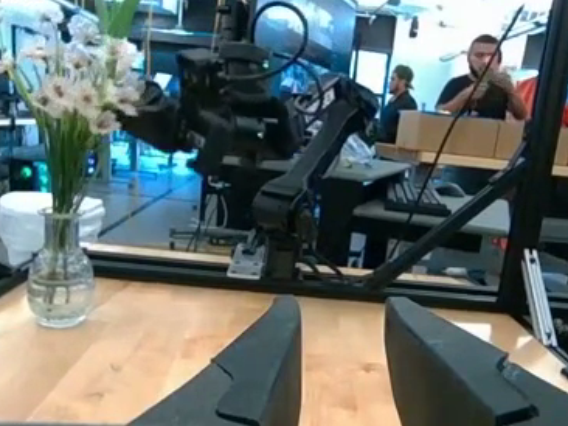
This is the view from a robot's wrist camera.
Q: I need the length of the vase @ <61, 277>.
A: I'd say 5.2 in.
